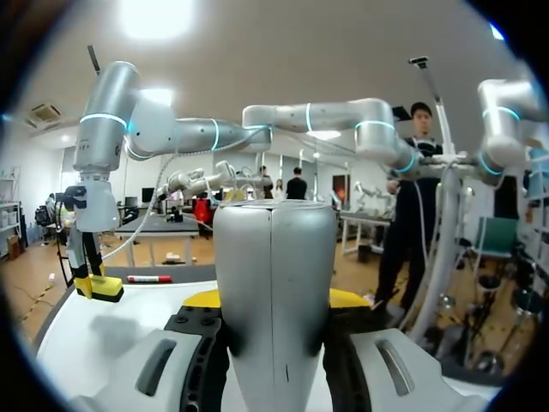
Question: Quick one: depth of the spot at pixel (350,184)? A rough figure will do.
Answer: 192 in, roughly.

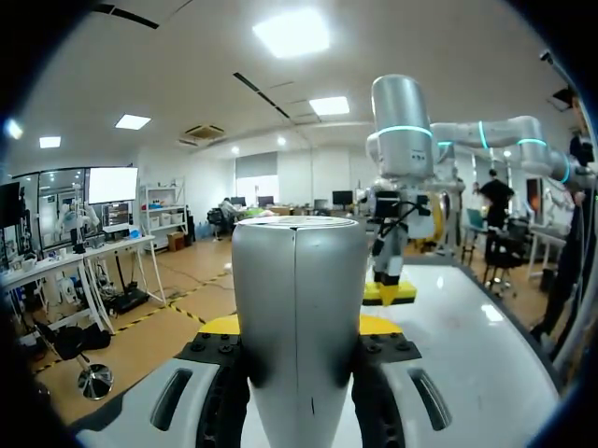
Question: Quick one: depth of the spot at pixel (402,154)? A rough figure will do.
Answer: 10 in, roughly.

